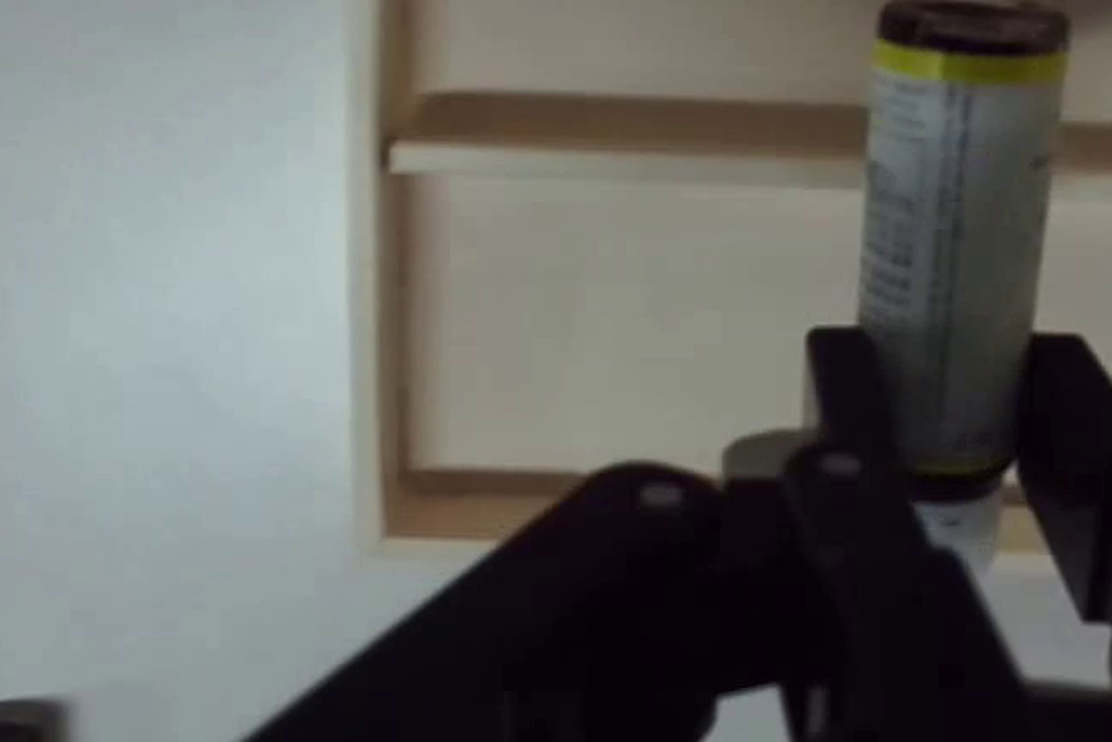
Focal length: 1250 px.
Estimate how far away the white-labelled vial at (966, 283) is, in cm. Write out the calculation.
Real size ≈ 2.4 cm
Edge pixels: (859, 270), (1037, 293)
Apparent size = √((1037 − 859)² + (293 − 270)²) = 179 px
Depth = focal length × real size / apparent size = 1250 × 2.4 / 179 = 16.8 cm
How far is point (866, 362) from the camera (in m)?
0.155
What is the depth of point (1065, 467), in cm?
14.6
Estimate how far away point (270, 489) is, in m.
0.303
